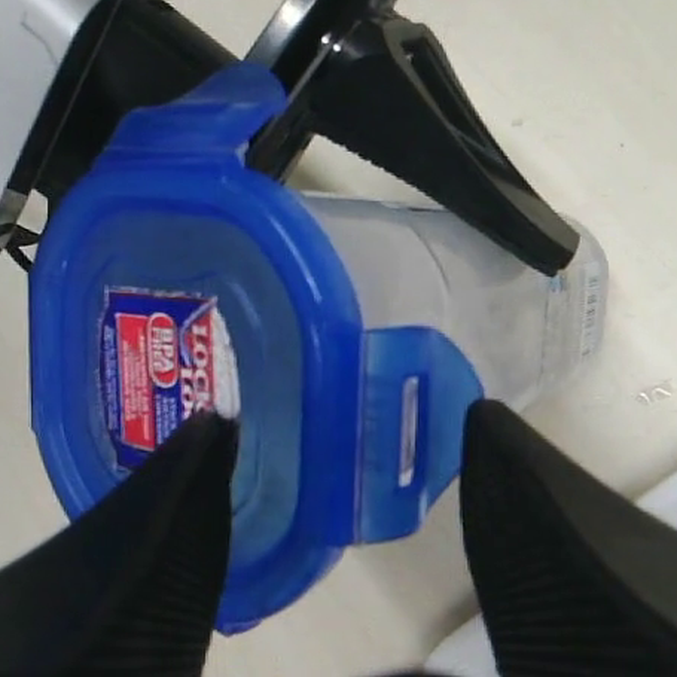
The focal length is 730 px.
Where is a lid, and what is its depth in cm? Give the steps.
Pixel: (191, 290)
Edges: (114, 137), (281, 608)
Size in the image = sqrt((281 - 114)**2 + (608 - 137)**2) = 500 px
Real size ~ 8.0 cm
Distance from the camera = focal length * real size / size in the image = 730 * 8.0 / 500 = 11.7 cm
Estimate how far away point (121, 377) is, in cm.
12.1
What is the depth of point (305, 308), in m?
0.102
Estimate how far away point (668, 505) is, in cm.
25.4
